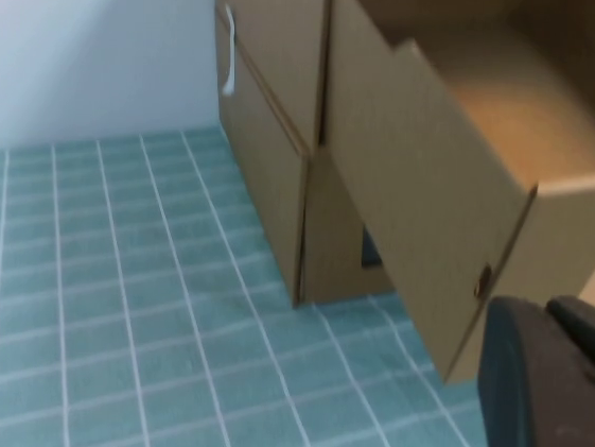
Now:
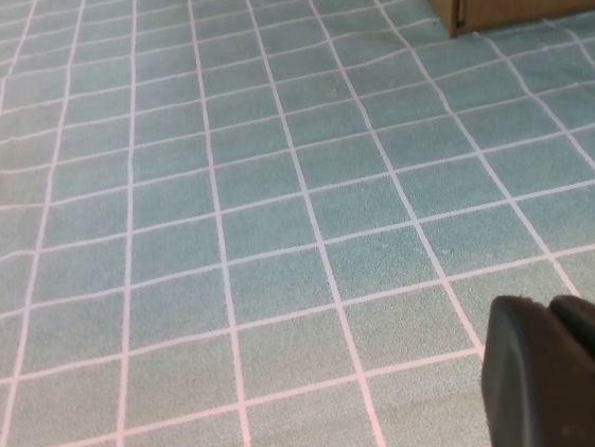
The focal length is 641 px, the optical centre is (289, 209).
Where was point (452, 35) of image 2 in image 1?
[294, 307]
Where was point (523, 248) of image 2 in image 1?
out of view
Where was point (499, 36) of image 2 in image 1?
[331, 312]
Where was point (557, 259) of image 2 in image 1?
out of view
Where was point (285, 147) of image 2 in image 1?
[140, 433]
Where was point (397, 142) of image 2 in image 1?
[241, 433]
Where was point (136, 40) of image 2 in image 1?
[1, 282]
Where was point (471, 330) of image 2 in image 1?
out of view
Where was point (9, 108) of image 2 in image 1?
out of view
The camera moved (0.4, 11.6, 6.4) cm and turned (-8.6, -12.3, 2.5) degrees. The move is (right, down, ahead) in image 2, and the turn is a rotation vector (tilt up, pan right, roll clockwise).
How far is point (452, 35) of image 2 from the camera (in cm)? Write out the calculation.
In image 1: (294, 307)
Lens distortion: small
Corrected for the turn = (294, 307) rotated by (8.6, 12.3, -2.5) degrees = (436, 208)
Parallax in y = 208 - 35 = 173 px
Pixels from centre = 208 - 209 = -1 px
Depth = (focal length * move down - pixels from centre * move ahead) / parallax = (641 * 11.6 - (-1) * 6.4) / 173 = (7435.6 - (-6.4)) / 173 = 7442 / 173 = 43.0 cm
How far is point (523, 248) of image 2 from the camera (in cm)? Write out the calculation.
In image 1: out of view, so can't triangulate
Estimated depth ≈ 29.0 cm
